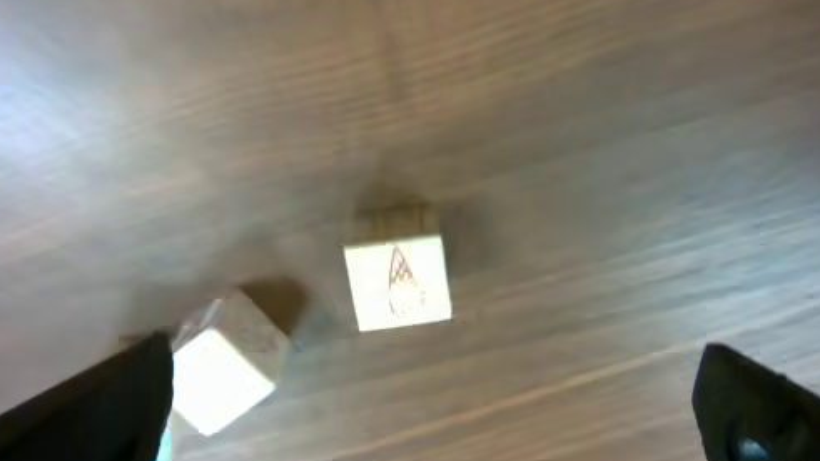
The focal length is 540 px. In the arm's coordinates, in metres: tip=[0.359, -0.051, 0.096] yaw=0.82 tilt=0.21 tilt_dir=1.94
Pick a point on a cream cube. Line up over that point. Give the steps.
Cream cube: pixel (227, 356)
Spot straight below the gripper: (410, 215)
Error right in the picture ≈ -0.059 m
Error up in the picture ≈ -0.042 m
Picture right, in the arm's axes = (cos(yaw), sin(yaw)) = (cos(0.82), sin(0.82)) = (0.682, 0.731)
Picture up, in the arm's axes = (-sin(yaw), cos(yaw)) = (-0.731, 0.682)
Move = error right × picture right + error up × picture up = -0.059 × (0.682, 0.731) + (-0.042) × (-0.731, 0.682) = (-0.010, -0.072) m
Goal = tip + move = (0.359, -0.051) + (-0.010, -0.072) = (0.349, -0.123) m
Distance to move = √((-0.010)² + (-0.072)²) = 0.073 m
Lined up to begin with (within 0.02 m)? 0.073 ≥ 0.02, so no
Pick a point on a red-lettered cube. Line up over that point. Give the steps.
Red-lettered cube: pixel (399, 283)
Spot straight below the gripper: (410, 215)
Error right in the picture ≈ -0.004 m
Error up in the picture ≈ -0.018 m
Picture right, in the arm's axes = (cos(yaw), sin(yaw)) = (cos(0.82), sin(0.82)) = (0.682, 0.731)
Picture up, in the arm's axes = (-sin(yaw), cos(yaw)) = (-0.731, 0.682)
Move = error right × picture right + error up × picture up = -0.004 × (0.682, 0.731) + (-0.018) × (-0.731, 0.682) = (0.010, -0.015) m
Goal = tip + move = (0.359, -0.051) + (0.010, -0.015) = (0.369, -0.066) m
Distance to move = √(0.010² + (-0.015)²) = 0.018 m
Lined up to begin with (within 0.02 m)? 0.018 < 0.02, so yes
